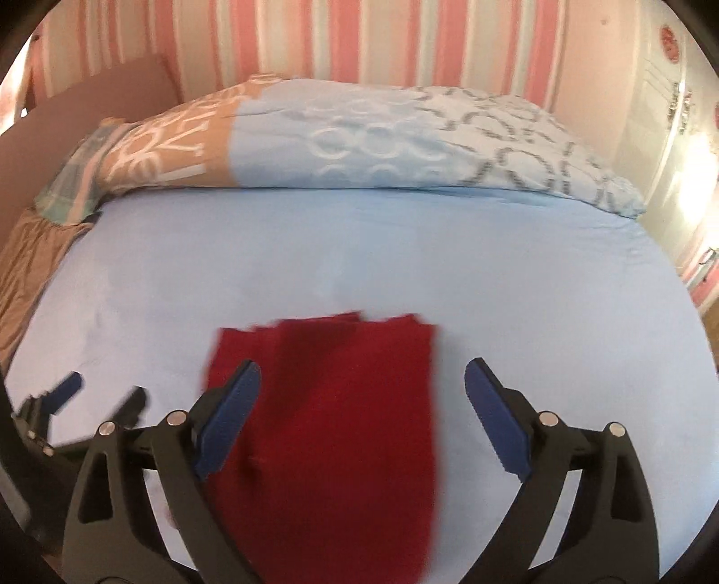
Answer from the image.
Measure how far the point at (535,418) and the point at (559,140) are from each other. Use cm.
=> 96.2 cm
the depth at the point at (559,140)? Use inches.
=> 24.7 in
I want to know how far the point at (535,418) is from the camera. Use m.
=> 0.067 m
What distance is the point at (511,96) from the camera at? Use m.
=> 1.057 m
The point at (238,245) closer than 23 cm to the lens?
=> no
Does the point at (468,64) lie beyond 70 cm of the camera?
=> yes
